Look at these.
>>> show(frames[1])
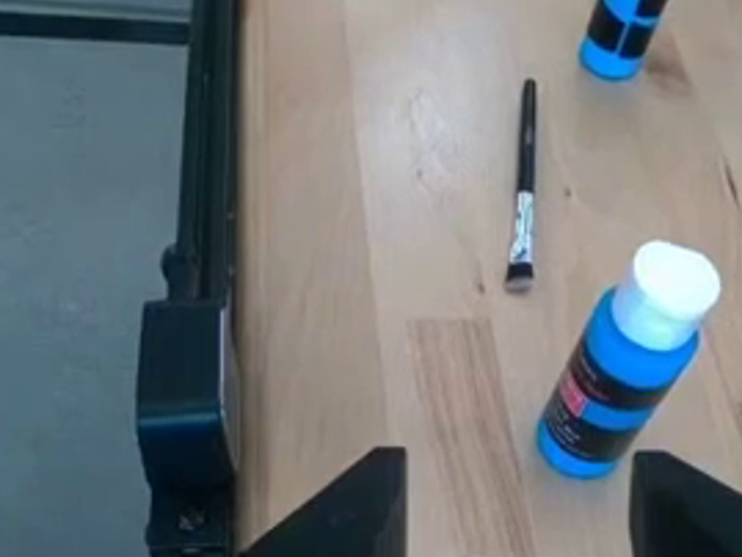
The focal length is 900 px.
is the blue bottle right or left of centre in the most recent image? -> right
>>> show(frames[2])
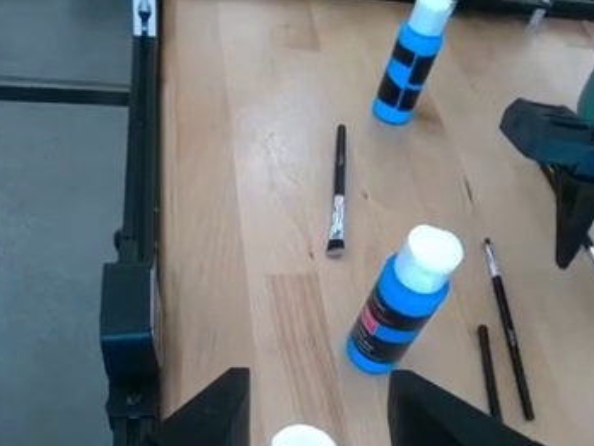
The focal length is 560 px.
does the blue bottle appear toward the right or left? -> right
